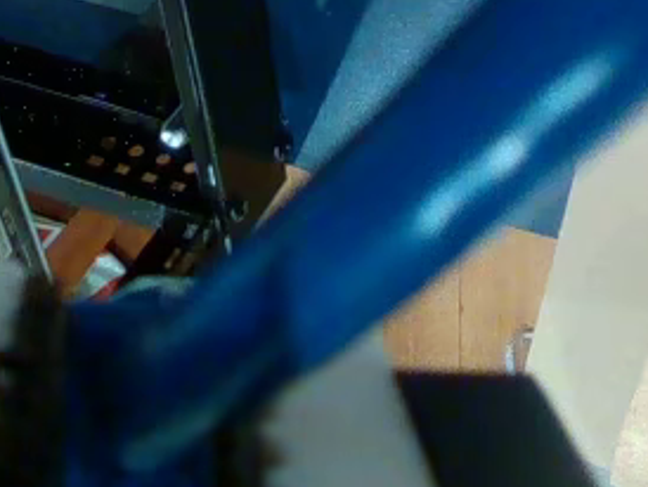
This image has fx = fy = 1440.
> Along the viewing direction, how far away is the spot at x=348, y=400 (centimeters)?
Around 9.0 cm.
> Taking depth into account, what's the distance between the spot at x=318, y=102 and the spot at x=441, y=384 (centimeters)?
It comes to 42.3 cm.
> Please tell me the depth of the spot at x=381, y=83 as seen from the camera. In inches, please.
It's 19.3 in away.
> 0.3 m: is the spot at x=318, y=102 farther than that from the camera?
Yes.
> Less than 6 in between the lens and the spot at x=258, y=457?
Yes.
